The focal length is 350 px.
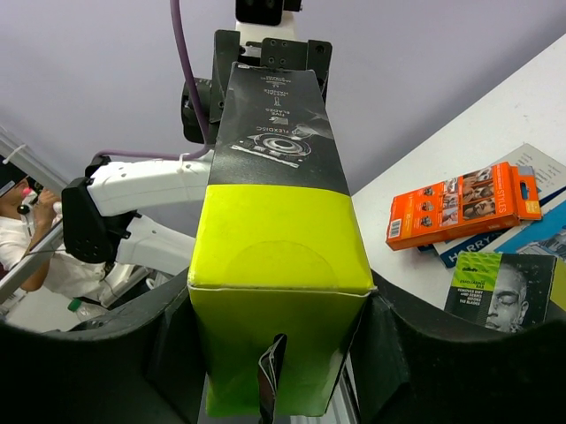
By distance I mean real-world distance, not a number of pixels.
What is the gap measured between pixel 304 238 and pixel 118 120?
2.321ft

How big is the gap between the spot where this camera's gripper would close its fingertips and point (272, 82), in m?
0.109

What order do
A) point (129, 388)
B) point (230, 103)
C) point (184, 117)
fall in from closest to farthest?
point (129, 388) < point (230, 103) < point (184, 117)

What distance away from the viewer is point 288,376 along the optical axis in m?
0.121

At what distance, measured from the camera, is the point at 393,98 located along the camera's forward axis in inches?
29.15

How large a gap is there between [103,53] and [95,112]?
115 millimetres

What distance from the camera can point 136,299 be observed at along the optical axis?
0.092 metres

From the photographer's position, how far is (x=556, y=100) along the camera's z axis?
0.569 meters

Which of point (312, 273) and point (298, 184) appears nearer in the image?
point (312, 273)

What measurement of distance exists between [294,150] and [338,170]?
0.021 m

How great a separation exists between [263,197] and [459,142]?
0.655m

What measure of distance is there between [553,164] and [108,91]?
2.452 ft

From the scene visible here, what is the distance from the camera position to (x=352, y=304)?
99 mm

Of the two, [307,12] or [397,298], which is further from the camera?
[307,12]

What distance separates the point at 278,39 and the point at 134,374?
294 mm

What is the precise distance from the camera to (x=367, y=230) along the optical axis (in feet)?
2.201

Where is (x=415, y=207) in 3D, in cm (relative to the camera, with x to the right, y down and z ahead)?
(20.6, -0.6, 53.4)

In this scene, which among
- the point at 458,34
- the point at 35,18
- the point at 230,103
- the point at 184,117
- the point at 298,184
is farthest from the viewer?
the point at 458,34

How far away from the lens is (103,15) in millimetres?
616

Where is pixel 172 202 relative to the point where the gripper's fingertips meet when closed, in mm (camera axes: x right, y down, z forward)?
(-137, -29, 299)

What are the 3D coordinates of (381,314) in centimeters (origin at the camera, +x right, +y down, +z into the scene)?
(2.5, 2.6, 8.6)

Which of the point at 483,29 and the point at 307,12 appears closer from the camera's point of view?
the point at 307,12

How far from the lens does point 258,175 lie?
0.426 ft

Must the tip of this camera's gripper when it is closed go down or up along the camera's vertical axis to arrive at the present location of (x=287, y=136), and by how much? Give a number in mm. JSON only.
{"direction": "up", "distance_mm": 52}

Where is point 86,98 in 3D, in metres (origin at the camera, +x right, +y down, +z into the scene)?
(-0.381, -0.220, 0.674)

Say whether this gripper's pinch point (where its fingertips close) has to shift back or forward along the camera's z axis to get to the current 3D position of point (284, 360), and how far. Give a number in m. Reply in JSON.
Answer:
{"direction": "back", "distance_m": 0.035}

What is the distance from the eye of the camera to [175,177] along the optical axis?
42.8cm
